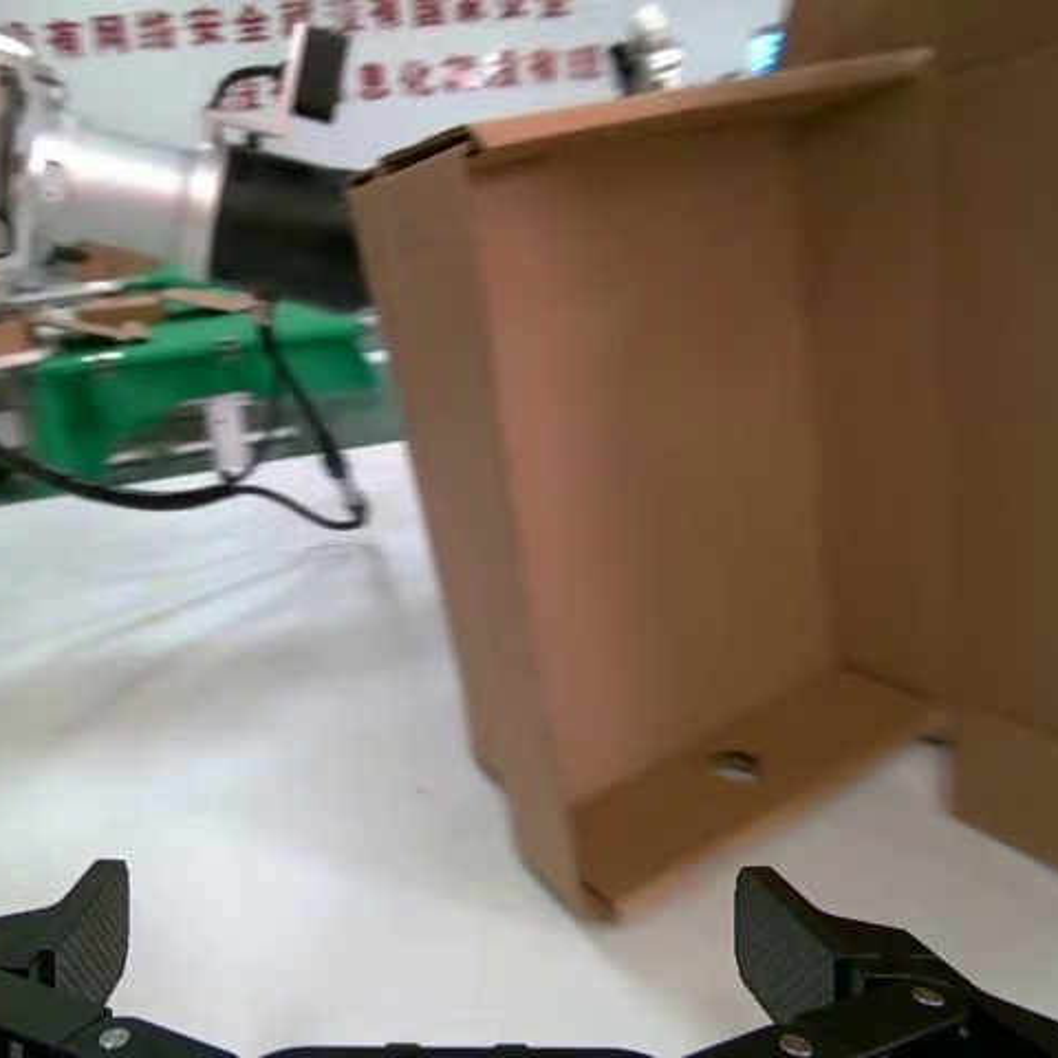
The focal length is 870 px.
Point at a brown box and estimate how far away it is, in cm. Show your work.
Pixel: (660, 307)
Edge pixels: (433, 538), (941, 450)
Size in the image = √((941 − 433)² + (538 − 450)²) = 516 px
Actual size ≈ 18.2 cm
Distance from the camera = focal length × actual size / size in the image = 870 × 18.2 / 516 = 30.7 cm
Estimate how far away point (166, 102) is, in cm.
414.9
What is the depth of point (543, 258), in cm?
27.2
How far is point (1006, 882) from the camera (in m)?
0.27
